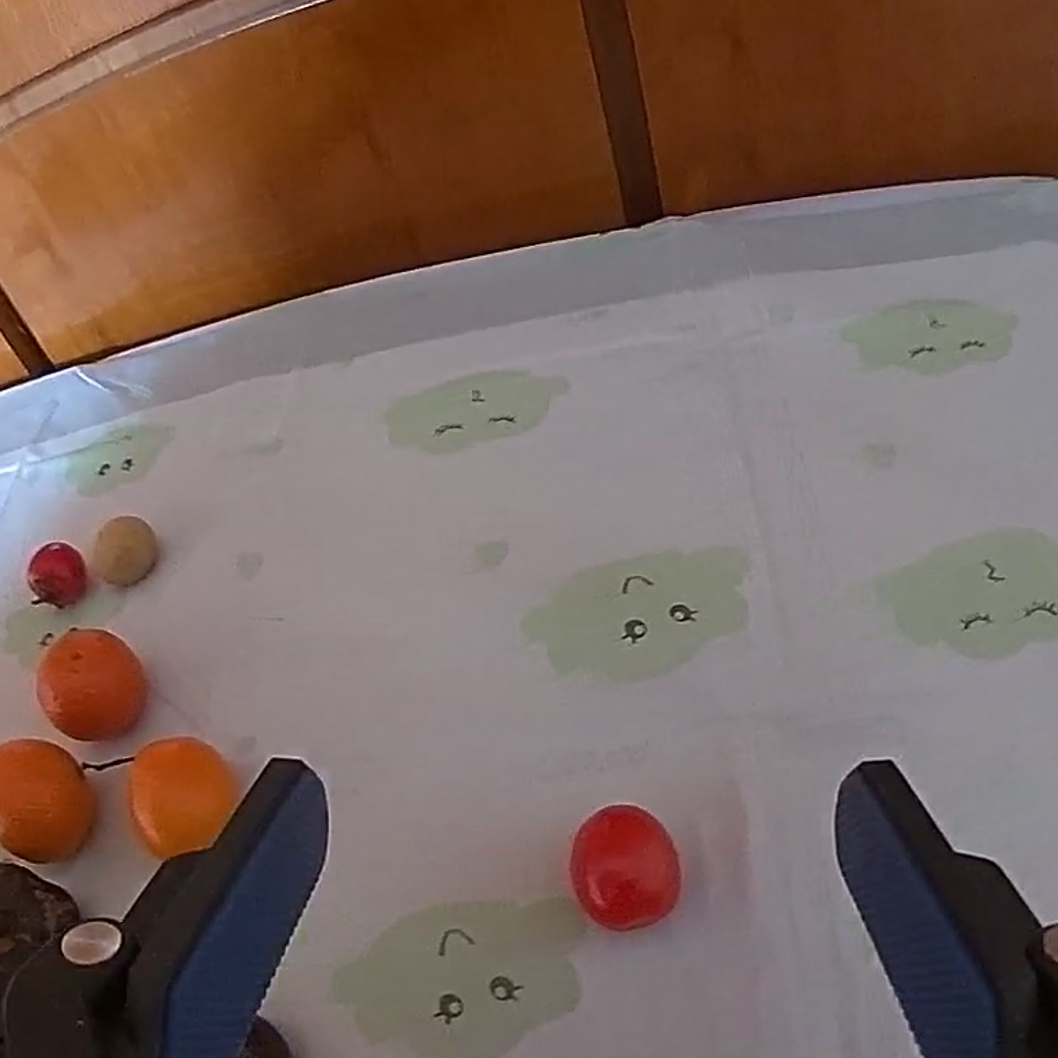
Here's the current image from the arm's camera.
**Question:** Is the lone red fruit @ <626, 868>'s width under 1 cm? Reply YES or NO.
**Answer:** NO

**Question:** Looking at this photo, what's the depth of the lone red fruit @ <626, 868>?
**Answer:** 18.9 cm

